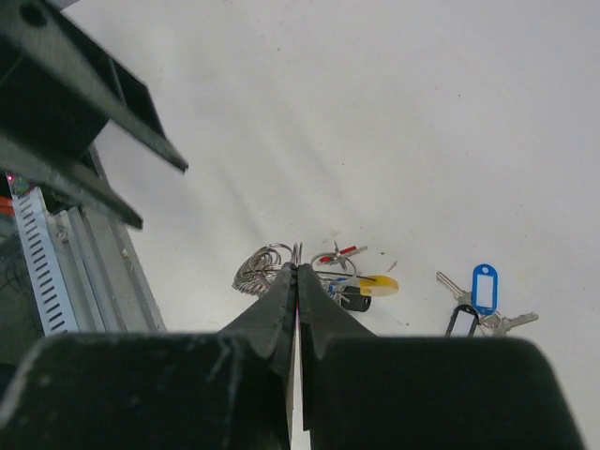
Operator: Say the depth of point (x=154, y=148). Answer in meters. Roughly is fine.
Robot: 0.16
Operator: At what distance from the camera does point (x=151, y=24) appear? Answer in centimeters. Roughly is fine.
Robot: 53
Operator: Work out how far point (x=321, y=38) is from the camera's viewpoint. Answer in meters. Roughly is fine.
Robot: 0.48
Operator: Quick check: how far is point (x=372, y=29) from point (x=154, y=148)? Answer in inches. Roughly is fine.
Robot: 16
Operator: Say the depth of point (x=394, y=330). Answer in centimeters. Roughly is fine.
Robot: 35
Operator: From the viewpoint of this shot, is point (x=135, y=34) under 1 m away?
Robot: Yep.
